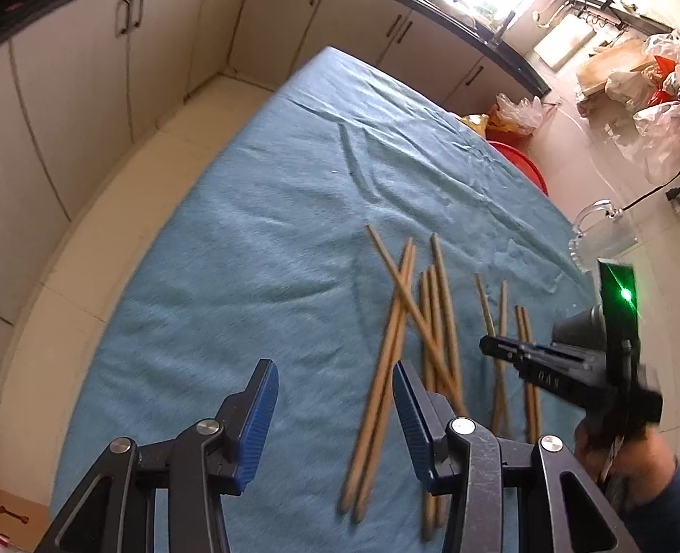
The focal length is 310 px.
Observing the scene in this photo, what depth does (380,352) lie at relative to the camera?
23.2 cm

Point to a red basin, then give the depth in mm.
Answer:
(524,164), 855 mm

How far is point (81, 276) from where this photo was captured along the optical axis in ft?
2.394

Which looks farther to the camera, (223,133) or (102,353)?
(223,133)

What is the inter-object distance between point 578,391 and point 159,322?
0.913 ft

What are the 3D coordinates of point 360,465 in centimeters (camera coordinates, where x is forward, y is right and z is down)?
(18.3, 1.4, 13.0)

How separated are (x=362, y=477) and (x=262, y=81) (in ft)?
5.637

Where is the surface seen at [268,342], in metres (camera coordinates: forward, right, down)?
(0.198, -0.047, 0.043)

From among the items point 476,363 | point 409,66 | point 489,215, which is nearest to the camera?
point 476,363

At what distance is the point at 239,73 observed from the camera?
52.39 inches

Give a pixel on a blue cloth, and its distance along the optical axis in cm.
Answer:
[263, 253], 22.2 cm

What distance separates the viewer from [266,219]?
235mm

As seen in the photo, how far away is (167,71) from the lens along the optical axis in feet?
2.754

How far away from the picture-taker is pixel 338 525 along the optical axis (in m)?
0.160

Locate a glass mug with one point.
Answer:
[598, 239]

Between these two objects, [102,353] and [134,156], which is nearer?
[102,353]

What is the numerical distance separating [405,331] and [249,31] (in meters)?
1.596

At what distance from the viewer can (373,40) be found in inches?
42.32

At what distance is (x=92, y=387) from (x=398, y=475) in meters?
0.222

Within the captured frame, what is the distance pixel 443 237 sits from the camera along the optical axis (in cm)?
32.1
